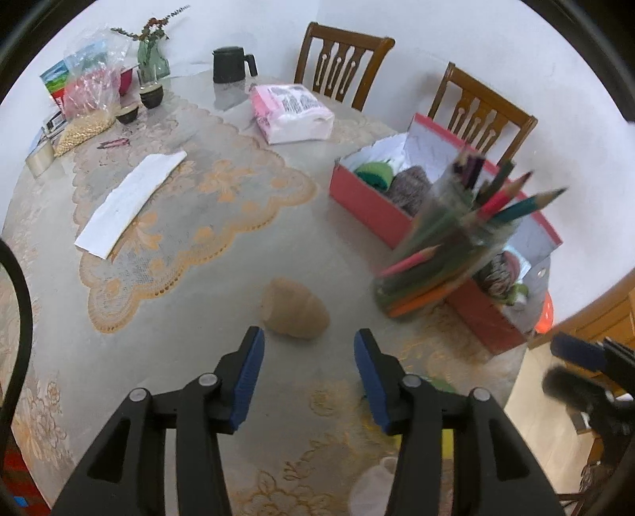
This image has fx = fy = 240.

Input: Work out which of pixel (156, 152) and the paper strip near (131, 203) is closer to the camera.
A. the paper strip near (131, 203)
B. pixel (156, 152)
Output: A
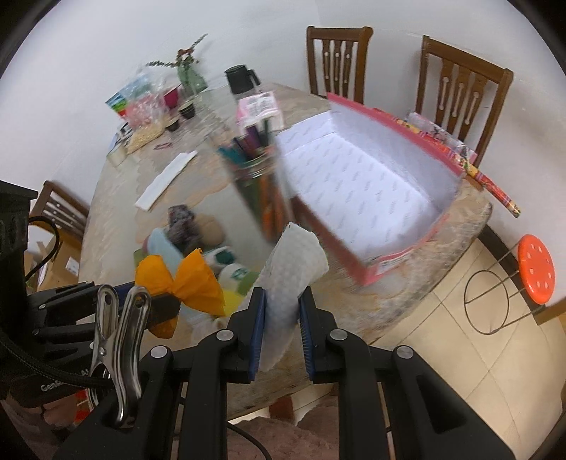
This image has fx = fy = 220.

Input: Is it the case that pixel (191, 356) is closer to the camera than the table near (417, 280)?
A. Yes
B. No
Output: A
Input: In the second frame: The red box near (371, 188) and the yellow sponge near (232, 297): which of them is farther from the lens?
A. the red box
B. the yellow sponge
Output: A
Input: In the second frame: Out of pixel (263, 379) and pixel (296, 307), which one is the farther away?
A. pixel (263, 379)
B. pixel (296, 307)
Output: A
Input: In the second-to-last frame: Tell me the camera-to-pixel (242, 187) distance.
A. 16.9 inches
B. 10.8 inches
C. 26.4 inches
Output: B
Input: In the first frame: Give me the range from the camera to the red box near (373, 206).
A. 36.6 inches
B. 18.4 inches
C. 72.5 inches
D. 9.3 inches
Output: D
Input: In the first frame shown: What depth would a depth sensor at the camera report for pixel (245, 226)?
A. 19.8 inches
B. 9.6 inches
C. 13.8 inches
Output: B
